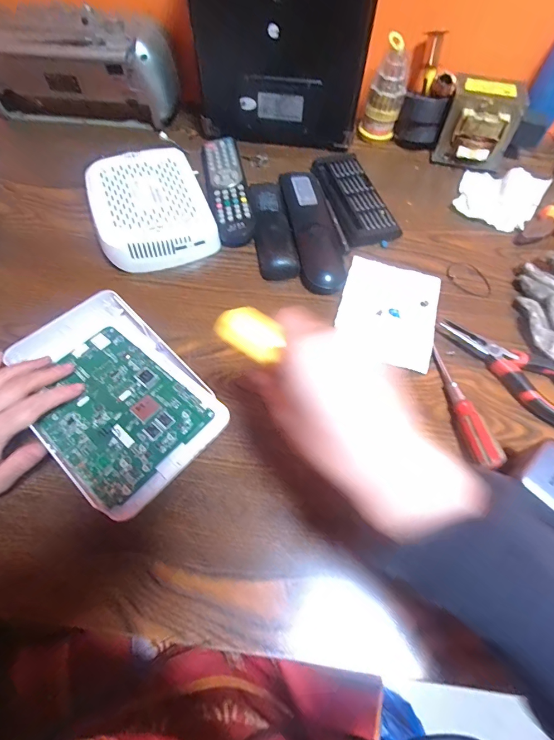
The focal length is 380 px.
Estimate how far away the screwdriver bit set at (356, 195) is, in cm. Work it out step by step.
Edges: (334, 154), (379, 244)
Real size parallel to the image plane: about 12.9 cm
Size in the image = sqrt((379 - 334)^2 + (244 - 154)^2) = 101 px
Depth = focal length * real size / size in the image = 380 * 12.9 / 101 = 48.5 cm
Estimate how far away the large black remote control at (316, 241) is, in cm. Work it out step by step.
Edges: (301, 172), (329, 295)
Real size parallel to the image plane: about 15.0 cm
Size in the image = sqrt((329 - 301)^2 + (295 - 172)^2) = 126 px
Depth = focal length * real size / size in the image = 380 * 15.0 / 126 = 45.2 cm
